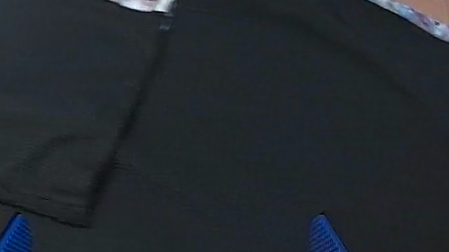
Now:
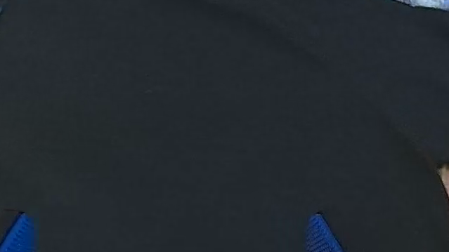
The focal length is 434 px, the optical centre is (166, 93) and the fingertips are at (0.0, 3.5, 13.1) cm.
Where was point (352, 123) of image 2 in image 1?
[435, 146]
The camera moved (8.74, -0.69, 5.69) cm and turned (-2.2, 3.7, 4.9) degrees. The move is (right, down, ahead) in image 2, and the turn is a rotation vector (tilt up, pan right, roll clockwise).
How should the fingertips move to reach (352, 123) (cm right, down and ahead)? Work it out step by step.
In image 1: (435, 146)
Lens distortion: too large to triangulate
Estimated depth ≈ 28.4 cm
Right of the camera ≈ 13.0 cm
Down from the camera ≈ 2.1 cm
Offset = (right, down, depth) - fingertips = (13.0, 2.1, 28.4) - (0.0, 3.5, 13.1) = (13.0, -1.4, 15.3) cm
Between the fingers? no
